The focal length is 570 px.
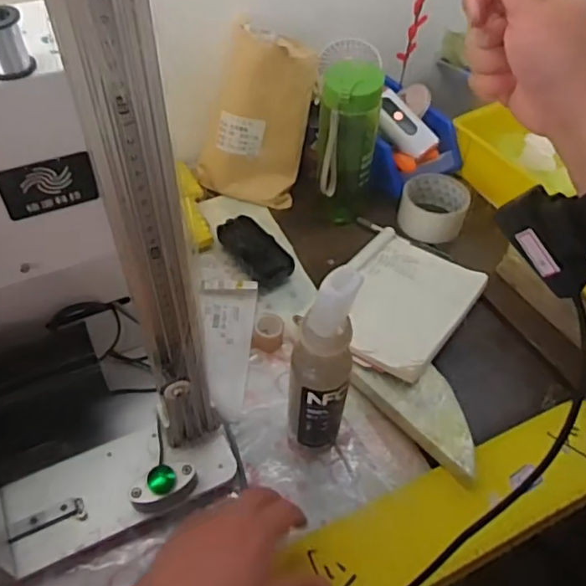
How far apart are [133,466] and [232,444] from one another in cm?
9.1

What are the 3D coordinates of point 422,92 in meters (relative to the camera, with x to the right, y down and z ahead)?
(0.176, -0.273, 0.781)

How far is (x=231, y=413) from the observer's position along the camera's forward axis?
0.58m

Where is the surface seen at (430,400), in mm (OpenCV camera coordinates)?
(134, 105, 556)

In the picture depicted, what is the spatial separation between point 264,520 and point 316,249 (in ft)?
1.35

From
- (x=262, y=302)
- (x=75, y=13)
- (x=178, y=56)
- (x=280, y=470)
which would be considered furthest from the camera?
(x=178, y=56)

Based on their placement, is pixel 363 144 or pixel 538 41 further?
pixel 363 144

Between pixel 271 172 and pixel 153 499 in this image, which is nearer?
pixel 153 499

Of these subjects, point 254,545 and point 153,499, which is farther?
point 153,499

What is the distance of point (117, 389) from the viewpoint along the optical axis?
0.56 m

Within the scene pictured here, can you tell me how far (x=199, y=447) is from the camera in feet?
1.75

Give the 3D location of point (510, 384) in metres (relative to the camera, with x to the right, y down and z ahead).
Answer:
(0.229, 0.097, 0.602)

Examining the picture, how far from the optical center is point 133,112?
0.27 m

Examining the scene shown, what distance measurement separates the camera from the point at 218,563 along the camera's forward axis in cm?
38.3

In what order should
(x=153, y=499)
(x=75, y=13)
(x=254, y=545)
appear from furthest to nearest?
(x=153, y=499) > (x=254, y=545) > (x=75, y=13)

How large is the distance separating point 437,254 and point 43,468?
0.50m

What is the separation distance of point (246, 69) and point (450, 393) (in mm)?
441

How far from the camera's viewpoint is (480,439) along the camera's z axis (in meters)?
0.55

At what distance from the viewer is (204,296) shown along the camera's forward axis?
2.152ft

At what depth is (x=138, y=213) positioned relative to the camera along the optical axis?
0.32m

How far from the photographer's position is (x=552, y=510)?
0.50m

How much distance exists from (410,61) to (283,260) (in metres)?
0.34

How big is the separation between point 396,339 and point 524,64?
326 mm
